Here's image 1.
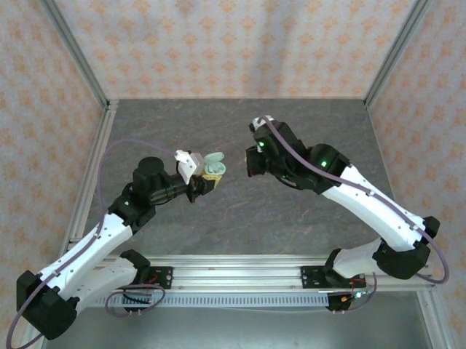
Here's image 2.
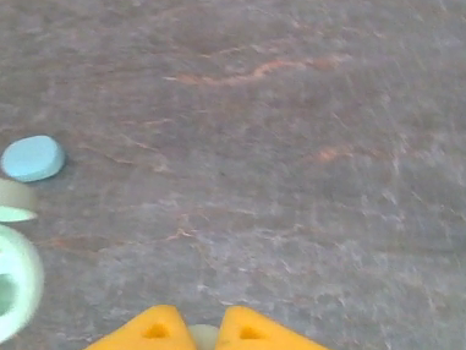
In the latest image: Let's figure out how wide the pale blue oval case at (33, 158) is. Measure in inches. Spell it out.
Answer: two inches
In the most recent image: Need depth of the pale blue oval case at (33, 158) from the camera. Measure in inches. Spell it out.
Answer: nineteen inches
